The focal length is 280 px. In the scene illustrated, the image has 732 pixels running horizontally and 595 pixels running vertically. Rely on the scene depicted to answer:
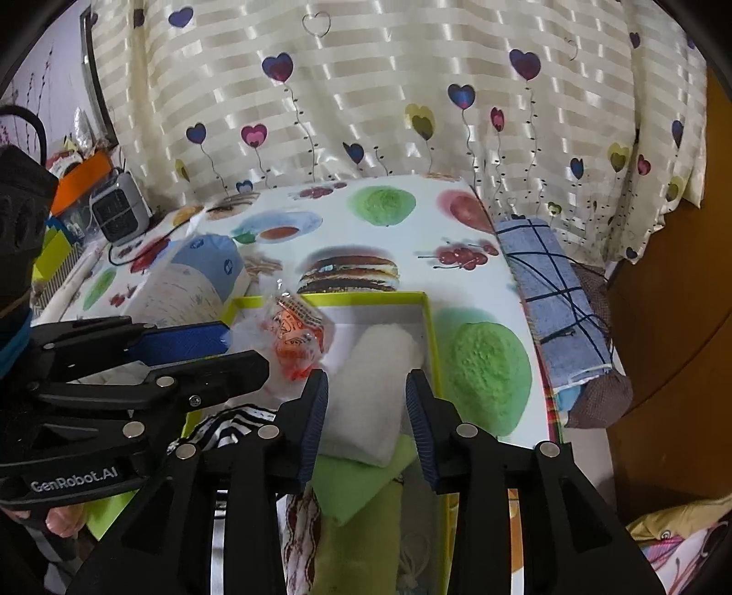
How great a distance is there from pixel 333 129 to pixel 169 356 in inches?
19.20

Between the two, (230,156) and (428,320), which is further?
(230,156)

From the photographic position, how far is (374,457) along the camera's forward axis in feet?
0.350

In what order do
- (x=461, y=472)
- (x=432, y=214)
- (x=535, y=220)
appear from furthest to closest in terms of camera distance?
(x=535, y=220)
(x=432, y=214)
(x=461, y=472)

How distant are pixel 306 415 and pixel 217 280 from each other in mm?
168

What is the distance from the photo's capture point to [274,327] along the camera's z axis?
0.595 ft

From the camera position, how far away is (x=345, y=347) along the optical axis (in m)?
0.204

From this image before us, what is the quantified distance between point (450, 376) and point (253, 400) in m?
0.136

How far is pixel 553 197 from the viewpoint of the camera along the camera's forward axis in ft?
1.619

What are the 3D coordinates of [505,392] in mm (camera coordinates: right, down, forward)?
(98, 59, 170)

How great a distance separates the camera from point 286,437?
0.075 meters

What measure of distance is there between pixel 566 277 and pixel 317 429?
21.79 inches

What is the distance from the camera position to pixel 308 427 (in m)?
0.083

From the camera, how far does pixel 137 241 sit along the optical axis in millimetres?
394

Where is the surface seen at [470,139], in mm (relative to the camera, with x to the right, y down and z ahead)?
(190, -297, 411)

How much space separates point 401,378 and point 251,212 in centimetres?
33.9

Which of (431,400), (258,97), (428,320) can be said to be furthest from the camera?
(258,97)

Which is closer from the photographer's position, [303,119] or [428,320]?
[428,320]

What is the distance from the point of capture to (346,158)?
1.607 feet

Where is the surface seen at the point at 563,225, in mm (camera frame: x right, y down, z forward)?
(478, -195, 529)

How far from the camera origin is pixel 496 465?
0.060 metres

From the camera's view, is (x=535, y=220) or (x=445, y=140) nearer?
(x=445, y=140)

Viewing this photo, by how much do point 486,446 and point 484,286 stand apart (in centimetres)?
18.8
